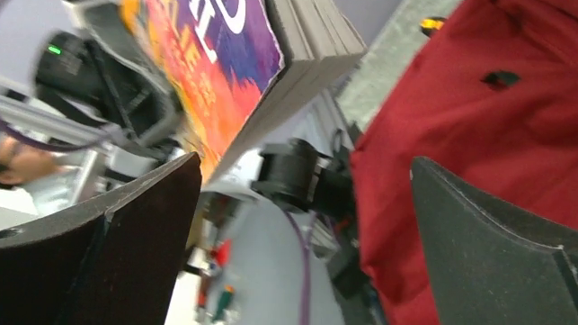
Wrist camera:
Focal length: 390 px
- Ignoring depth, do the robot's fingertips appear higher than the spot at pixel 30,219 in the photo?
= yes
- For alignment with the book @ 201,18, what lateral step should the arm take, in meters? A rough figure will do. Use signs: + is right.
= -0.04
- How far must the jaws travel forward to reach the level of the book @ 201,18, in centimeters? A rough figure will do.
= 3
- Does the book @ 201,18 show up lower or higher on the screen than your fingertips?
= higher
